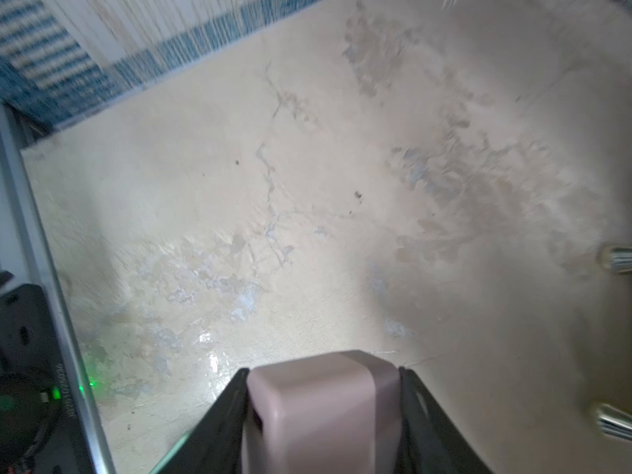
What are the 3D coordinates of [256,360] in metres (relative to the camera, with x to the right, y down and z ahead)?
(-0.051, 0.100, 0.234)

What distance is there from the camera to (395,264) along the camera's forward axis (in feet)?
0.819

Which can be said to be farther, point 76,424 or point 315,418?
point 76,424

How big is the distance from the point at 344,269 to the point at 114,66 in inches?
15.21

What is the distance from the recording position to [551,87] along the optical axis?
0.974 feet

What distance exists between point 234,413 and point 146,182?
0.938 feet

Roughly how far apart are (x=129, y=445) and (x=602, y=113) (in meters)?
0.557

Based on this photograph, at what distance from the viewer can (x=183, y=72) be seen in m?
0.331

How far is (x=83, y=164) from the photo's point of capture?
0.990 feet

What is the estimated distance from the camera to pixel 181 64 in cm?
39.0

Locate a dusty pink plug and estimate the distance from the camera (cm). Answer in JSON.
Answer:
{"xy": [320, 410], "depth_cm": 8.0}

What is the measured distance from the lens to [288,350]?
235 millimetres

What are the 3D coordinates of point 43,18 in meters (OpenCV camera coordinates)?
(-0.286, -0.214, 0.288)

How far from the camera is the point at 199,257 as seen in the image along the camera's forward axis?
0.264 meters

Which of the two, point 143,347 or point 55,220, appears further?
point 55,220

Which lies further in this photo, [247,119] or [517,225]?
[247,119]

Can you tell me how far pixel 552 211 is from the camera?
0.836ft

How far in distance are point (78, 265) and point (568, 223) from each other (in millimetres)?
482
